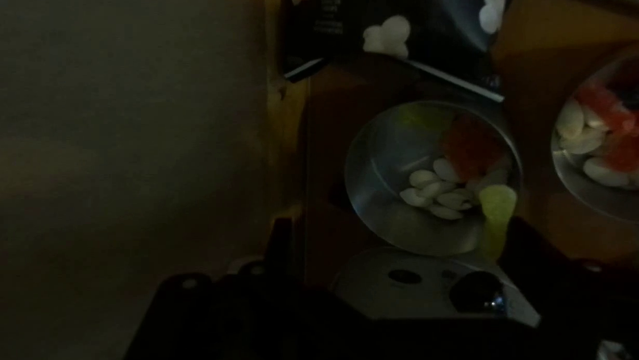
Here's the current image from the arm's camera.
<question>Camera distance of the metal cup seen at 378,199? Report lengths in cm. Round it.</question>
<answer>22 centimetres</answer>
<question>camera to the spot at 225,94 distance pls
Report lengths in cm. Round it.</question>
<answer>18 centimetres</answer>
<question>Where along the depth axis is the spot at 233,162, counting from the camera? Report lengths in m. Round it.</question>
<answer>0.20 metres</answer>
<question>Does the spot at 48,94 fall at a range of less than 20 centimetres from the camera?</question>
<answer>Yes</answer>
